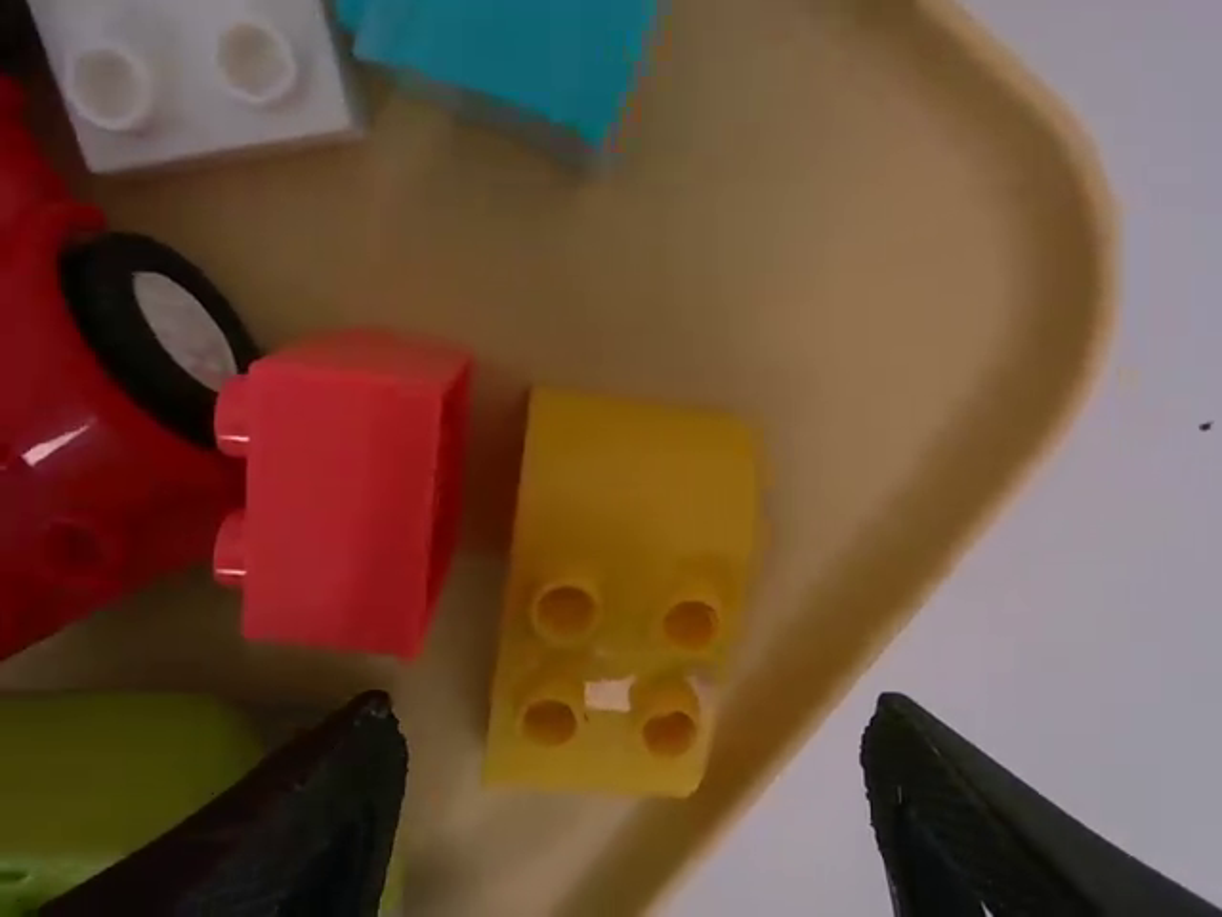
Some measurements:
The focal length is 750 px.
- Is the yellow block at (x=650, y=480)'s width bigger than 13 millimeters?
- yes
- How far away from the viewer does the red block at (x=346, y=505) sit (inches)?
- about 3.1 inches
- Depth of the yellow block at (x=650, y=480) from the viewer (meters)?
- about 0.096 meters
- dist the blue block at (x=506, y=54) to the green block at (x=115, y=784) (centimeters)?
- about 8.9 centimeters
